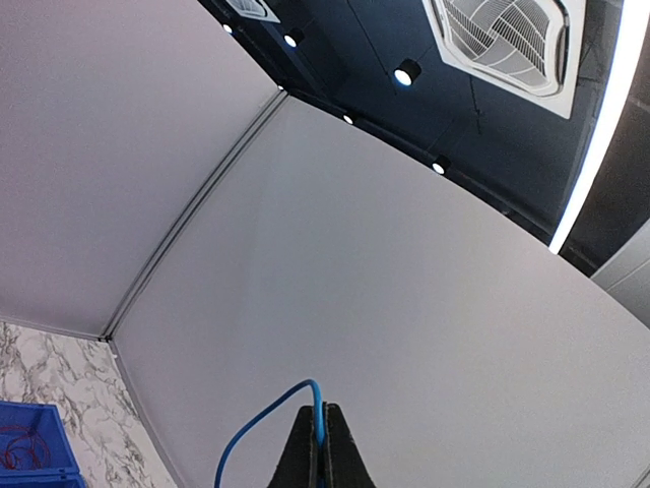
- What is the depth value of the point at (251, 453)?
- It's about 65.0 centimeters away.
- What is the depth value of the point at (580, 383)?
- It's about 42.7 centimeters away.
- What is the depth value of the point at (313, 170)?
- It's about 82.3 centimeters away.
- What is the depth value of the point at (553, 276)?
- It's about 50.6 centimeters away.
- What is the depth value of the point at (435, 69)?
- It's about 327.7 centimeters away.
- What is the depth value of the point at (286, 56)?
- It's about 432.2 centimeters away.
